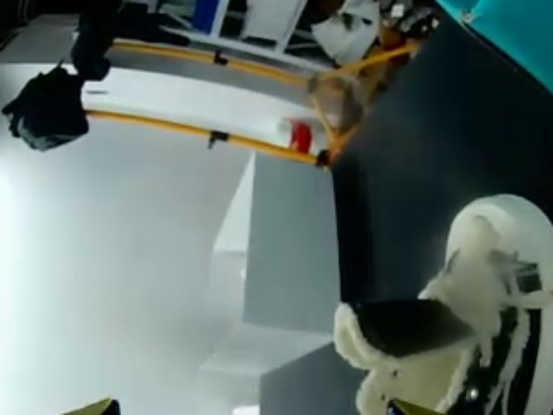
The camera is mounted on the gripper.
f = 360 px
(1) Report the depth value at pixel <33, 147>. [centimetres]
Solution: Roughly 136.3 cm from the viewpoint.
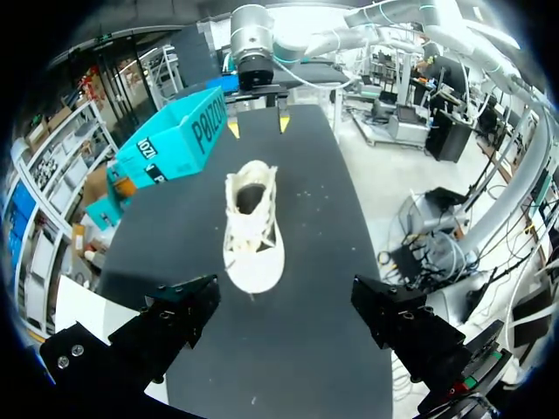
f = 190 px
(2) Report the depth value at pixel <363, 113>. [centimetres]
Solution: Roughly 204.3 cm from the viewpoint.
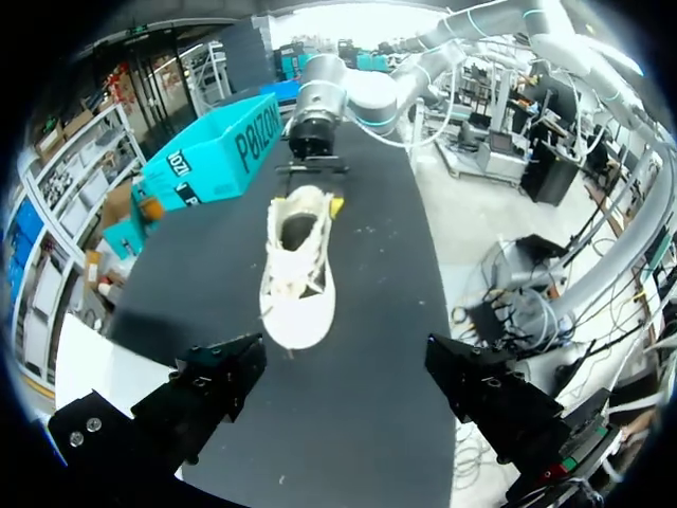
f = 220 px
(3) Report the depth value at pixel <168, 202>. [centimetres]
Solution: Roughly 43.7 cm from the viewpoint.
